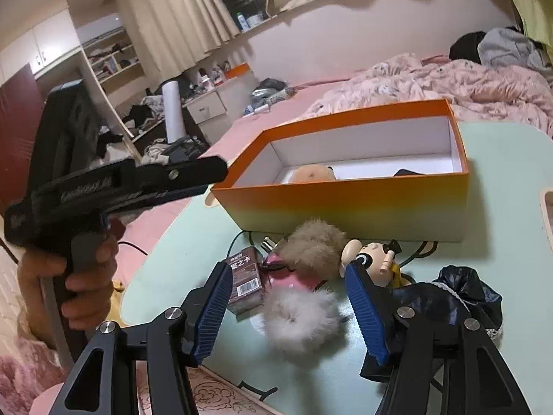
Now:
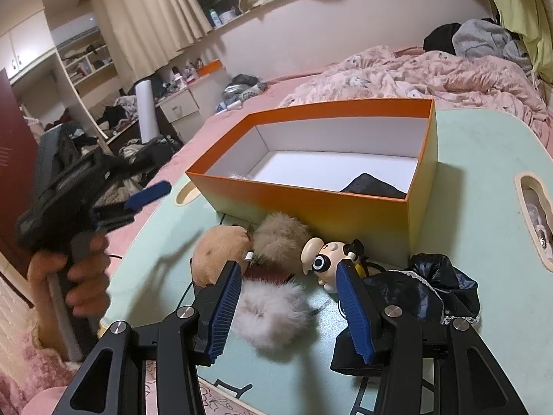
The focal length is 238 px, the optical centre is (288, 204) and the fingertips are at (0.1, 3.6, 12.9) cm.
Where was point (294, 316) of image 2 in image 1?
[326, 322]
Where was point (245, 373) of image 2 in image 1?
[272, 377]
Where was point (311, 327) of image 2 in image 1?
[341, 334]
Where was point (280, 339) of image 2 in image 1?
[311, 344]
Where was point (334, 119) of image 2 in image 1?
[365, 125]
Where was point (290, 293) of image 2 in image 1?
[323, 299]
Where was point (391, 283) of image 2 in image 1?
[423, 294]
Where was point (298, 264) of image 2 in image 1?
[334, 269]
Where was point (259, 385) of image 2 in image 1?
[284, 389]
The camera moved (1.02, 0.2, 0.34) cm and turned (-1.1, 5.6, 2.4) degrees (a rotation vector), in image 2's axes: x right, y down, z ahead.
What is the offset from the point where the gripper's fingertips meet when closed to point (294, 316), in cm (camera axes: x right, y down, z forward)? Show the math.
Match in image 1: (326, 322)
Lens distortion: too large to triangulate
Depth: about 13.4 cm
Right of the camera: about 0.3 cm
Down from the camera: about 6.8 cm
Offset = (right, down, depth) - fingertips = (0.3, 6.8, 13.4) - (0.1, 3.6, 12.9) = (0.2, 3.2, 0.5) cm
Would closing now pinch that exact spot? no
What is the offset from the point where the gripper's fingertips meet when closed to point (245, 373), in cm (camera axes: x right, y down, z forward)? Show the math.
Match in image 1: (272, 377)
Lens distortion: too large to triangulate
Depth: about 13.7 cm
Right of the camera: about -3.1 cm
Down from the camera: about 12.1 cm
Offset = (right, down, depth) - fingertips = (-3.1, 12.1, 13.7) - (0.1, 3.6, 12.9) = (-3.2, 8.5, 0.8) cm
Would closing now pinch that exact spot? no
